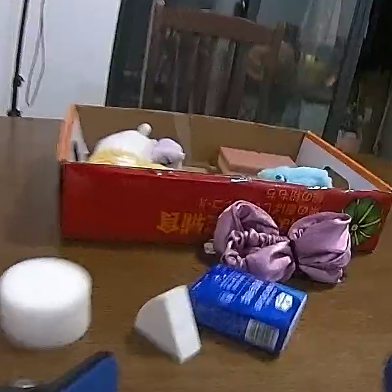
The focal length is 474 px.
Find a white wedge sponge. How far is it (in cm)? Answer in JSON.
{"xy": [170, 321], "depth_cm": 28.3}
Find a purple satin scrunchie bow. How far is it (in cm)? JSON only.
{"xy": [287, 246], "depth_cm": 38.8}
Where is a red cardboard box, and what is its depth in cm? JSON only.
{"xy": [128, 205], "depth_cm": 38.0}
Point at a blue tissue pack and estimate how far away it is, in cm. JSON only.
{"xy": [248, 308], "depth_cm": 30.7}
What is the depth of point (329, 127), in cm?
237.8
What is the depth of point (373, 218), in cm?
46.9
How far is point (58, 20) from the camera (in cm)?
166.3
